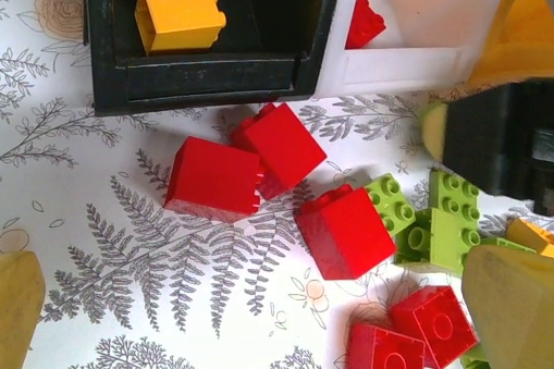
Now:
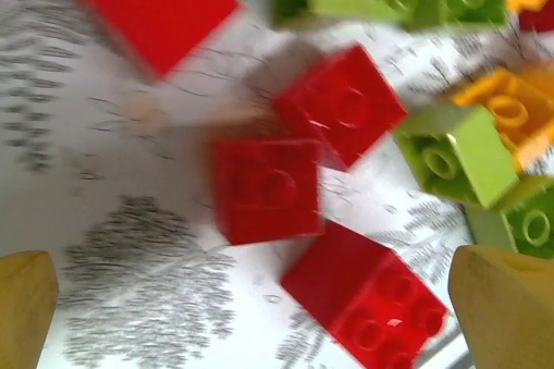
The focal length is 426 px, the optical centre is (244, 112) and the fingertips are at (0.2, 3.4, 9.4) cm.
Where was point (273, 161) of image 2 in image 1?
[396, 348]
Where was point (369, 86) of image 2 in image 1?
[455, 317]
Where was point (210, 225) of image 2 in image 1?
out of view
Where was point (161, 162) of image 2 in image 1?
[319, 329]
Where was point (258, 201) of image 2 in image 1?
out of view
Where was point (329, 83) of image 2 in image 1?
[432, 307]
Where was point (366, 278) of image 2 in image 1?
out of view
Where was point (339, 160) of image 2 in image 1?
[434, 359]
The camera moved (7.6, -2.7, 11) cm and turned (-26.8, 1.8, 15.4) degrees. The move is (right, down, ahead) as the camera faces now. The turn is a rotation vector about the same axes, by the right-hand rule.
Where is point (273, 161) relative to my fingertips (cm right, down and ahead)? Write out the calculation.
In image 1: (396, 348)
Lens distortion: small
With the camera's turn undone = (396, 348) rotated by (26.8, -1.8, -15.4) degrees = (391, 89)
Disparity in x = 391 - 273 = 118 px
Pixels from centre = 391 - 244 = 147 px
Depth = (focal length * move right - pixels from centre * move ahead) / disparity = (426 * 7.6 - 147 * 11) / 118 = (3237.6 - 1617) / 118 = 1620.6 / 118 = 13.7 cm
Right of the camera = (x - centre x) * depth / focal length = (273 - 244) * 13.7 / 426 = 0.9 cm
Down from the camera = (y - centre y) * depth / focal length = (161 - 112) * 13.7 / 426 = 1.6 cm
Offset = (right, down, depth) - fingertips = (0.9, 1.6, 13.7) - (0.2, 3.4, 9.4) = (0.7, -1.8, 4.3) cm
Would the fingertips close on that exact spot? no
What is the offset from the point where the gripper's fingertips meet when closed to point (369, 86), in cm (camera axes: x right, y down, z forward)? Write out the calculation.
In image 1: (455, 317)
Lens distortion: small
With the camera's turn undone = (455, 317) rotated by (26.8, -1.8, -15.4) degrees = (441, 50)
Disparity in x = 441 - 369 = 72 px
Pixels from centre = 441 - 244 = 197 px
Depth = (focal length * move right - pixels from centre * move ahead) / disparity = (426 * 7.6 - 197 * 11) / 72 = (3237.6 - 2167) / 72 = 1070.6 / 72 = 14.9 cm
Right of the camera = (x - centre x) * depth / focal length = (369 - 244) * 14.9 / 426 = 4.4 cm
Down from the camera = (y - centre y) * depth / focal length = (86 - 112) * 14.9 / 426 = -0.9 cm
Offset = (right, down, depth) - fingertips = (4.4, -0.9, 14.9) - (0.2, 3.4, 9.4) = (4.2, -4.3, 5.5) cm
Would the fingertips close on that exact spot? no
